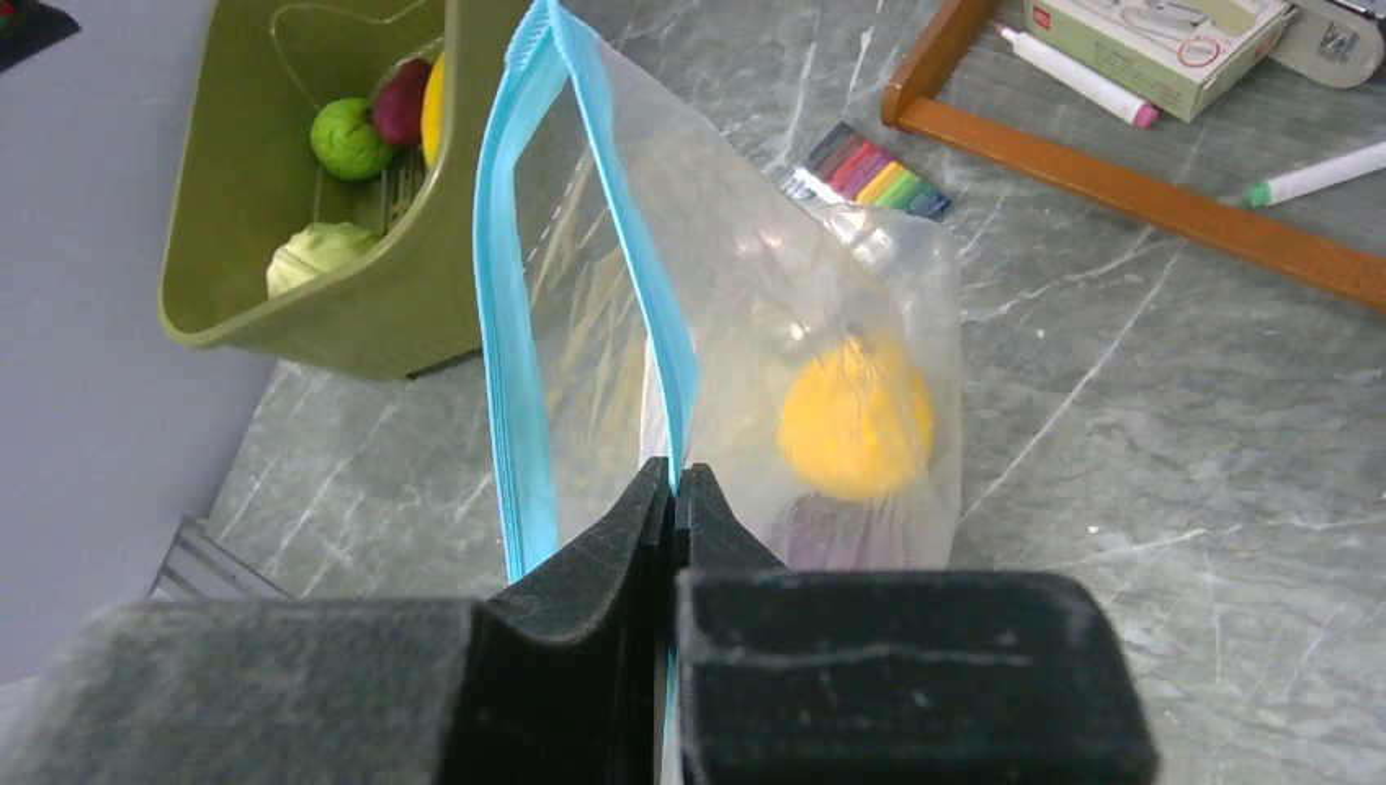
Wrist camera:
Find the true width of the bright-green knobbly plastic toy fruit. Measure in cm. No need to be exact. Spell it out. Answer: Six centimetres.
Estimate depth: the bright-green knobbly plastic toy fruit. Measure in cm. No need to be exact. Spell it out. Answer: Sixty-three centimetres.
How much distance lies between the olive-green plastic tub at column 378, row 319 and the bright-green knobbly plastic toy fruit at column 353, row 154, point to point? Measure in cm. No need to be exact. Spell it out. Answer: Twenty-five centimetres.
